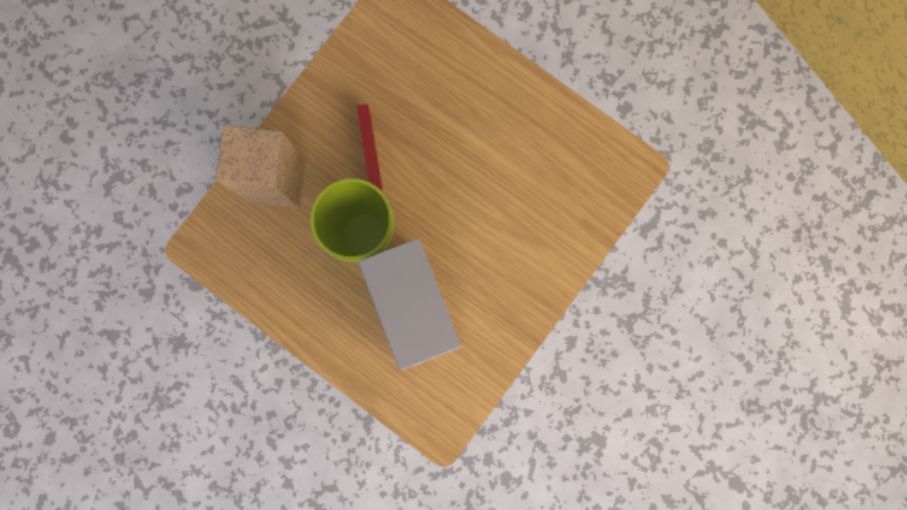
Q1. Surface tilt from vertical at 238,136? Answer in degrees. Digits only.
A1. 90

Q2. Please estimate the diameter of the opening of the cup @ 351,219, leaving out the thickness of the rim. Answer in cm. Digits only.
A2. 7.8

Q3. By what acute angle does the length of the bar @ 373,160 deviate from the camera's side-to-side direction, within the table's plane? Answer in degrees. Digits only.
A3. 80

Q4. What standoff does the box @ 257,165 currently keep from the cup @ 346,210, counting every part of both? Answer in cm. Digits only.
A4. 4.0

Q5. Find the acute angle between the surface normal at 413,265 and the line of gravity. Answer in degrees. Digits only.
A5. 0

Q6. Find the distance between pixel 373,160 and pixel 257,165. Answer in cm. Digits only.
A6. 16.3

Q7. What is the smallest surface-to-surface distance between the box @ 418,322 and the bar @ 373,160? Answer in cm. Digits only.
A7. 9.4

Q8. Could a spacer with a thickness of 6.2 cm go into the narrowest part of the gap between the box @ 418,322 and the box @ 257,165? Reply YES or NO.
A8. YES

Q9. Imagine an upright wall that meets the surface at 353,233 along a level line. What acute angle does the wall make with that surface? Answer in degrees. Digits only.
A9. 89

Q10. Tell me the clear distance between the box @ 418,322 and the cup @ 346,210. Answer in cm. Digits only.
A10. 1.0

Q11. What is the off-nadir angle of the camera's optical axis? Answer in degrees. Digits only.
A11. 6

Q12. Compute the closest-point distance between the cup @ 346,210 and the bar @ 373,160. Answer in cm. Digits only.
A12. 1.8

